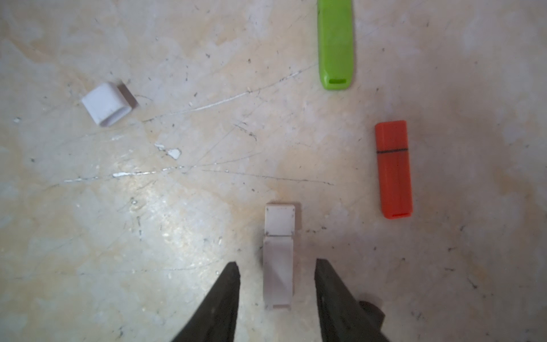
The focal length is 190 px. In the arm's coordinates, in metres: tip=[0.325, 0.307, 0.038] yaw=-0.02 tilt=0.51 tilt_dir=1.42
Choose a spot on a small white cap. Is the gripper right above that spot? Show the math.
Small white cap: pixel (105, 102)
Going straight down, the gripper lands at: (273, 257)
Error right in the image ≈ -0.095 m
Error up in the image ≈ 0.084 m
Image right, in the arm's axes = (cos(yaw), sin(yaw)) = (cos(-0.02), sin(-0.02)) = (1.000, -0.020)
Image up, in the arm's axes = (-sin(yaw), cos(yaw)) = (0.020, 1.000)
Move = error right × image right + error up × image up = -0.095 × (1.000, -0.020) + 0.084 × (0.020, 1.000) = (-0.093, 0.086) m
Target = tip + move = (0.325, 0.307) + (-0.093, 0.086) = (0.232, 0.393) m
Length of the move = √((-0.093)² + 0.086²) = 0.127 m
Lined up (within 0.02 m)? 0.127 ≥ 0.02, so no
